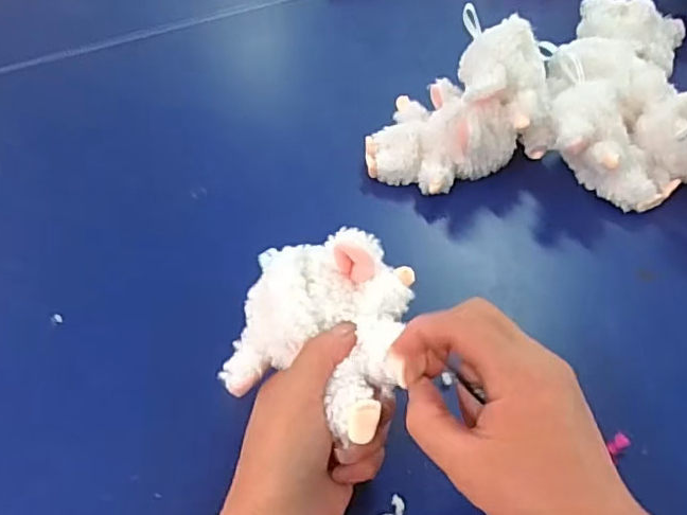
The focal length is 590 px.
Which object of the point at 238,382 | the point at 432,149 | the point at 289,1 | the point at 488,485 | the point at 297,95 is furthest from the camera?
the point at 289,1

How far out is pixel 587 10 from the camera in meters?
0.656

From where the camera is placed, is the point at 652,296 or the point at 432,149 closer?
the point at 652,296

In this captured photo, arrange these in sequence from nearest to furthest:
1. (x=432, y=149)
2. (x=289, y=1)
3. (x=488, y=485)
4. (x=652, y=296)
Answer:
(x=488, y=485), (x=652, y=296), (x=432, y=149), (x=289, y=1)

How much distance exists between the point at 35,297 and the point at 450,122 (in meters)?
0.371

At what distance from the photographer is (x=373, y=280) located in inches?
13.57

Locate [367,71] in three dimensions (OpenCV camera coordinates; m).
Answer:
(0.027, -0.215, 0.689)

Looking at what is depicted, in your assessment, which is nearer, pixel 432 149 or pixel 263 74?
pixel 432 149

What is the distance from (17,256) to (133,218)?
10.0 centimetres

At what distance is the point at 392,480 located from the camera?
1.191 ft

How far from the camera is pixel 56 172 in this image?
55.4 cm

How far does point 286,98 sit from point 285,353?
0.396 m

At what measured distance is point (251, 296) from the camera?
1.195ft

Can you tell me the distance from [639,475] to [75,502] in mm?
343

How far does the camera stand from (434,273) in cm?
47.3

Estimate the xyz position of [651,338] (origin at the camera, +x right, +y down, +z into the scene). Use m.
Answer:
(0.219, 0.058, 0.430)

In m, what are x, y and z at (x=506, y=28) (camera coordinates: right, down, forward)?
(0.138, -0.195, 0.510)

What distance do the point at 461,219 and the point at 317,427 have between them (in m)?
0.266

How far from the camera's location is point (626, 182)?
490mm

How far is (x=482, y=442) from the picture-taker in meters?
0.274

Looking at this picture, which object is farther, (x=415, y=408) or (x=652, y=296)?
(x=652, y=296)

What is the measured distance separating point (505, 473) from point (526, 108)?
32.6 centimetres

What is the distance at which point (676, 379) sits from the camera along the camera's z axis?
408mm
